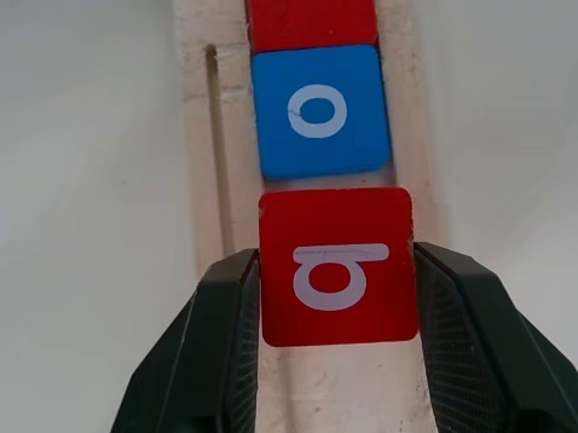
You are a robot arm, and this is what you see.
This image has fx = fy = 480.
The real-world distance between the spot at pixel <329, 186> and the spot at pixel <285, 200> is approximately two centimetres.
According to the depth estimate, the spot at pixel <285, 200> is ten centimetres from the camera.
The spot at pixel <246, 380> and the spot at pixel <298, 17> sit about eight centimetres from each other.
